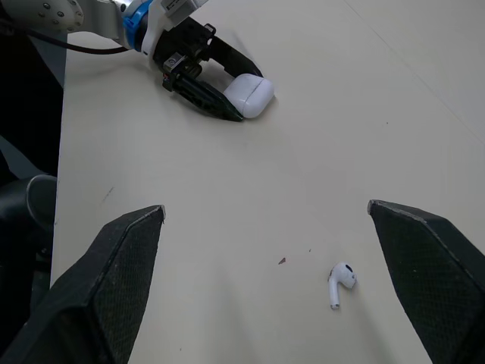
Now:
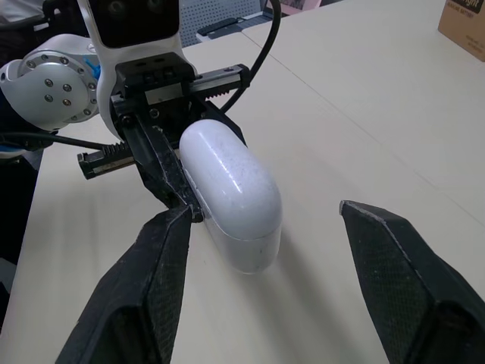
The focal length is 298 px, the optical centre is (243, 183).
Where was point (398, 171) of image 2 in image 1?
[427, 74]
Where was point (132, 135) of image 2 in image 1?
moved
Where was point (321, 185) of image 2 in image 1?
[360, 74]
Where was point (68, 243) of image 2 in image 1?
[125, 86]
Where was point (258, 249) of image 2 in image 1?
moved
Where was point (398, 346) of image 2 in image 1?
on the gripper
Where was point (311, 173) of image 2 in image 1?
[351, 63]
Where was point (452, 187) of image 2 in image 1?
[470, 93]
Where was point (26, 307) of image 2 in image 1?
[94, 129]
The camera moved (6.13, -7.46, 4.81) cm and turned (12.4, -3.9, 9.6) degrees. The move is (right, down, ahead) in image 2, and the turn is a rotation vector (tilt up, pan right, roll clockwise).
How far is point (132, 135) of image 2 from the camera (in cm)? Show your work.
Same point in image 1: it moved, so can't triangulate
Depth ≈ 14.5 cm
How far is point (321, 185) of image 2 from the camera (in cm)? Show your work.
Same point in image 1: (360, 74)
Lens distortion: small
Without the rotation = (360, 74) rotated by (-12.4, 3.9, -9.6) degrees = (362, 122)
Parallax in y = 122 − 185 = -63 px
Pixels from centre = 122 − 183 = -61 px
Depth = (focal length × move down − pixels from centre × move ahead) / parallax = (298 × (-7.46) − (-61) × 4.81) / (-63) = (-2223.08 − (-293.41)) / (-63) = -1929.67 / (-63) = 30.6 cm
